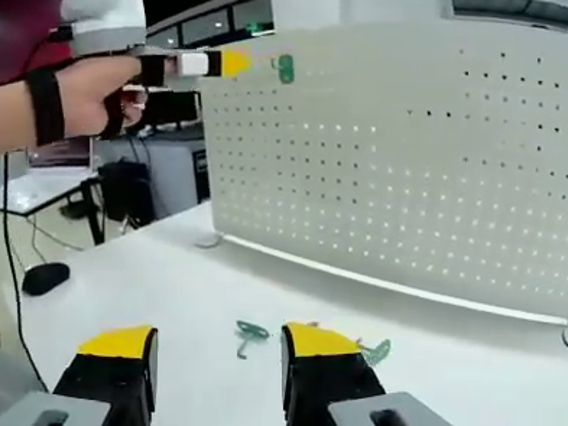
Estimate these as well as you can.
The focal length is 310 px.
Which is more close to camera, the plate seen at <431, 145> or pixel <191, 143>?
The plate seen at <431, 145>
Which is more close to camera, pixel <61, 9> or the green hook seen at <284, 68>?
Pixel <61, 9>
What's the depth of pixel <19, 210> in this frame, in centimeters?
48.3 centimeters
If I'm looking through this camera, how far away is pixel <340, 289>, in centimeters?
45.4 centimeters
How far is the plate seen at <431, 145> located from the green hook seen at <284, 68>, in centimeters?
23.9 centimeters
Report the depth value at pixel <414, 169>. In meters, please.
0.375 meters
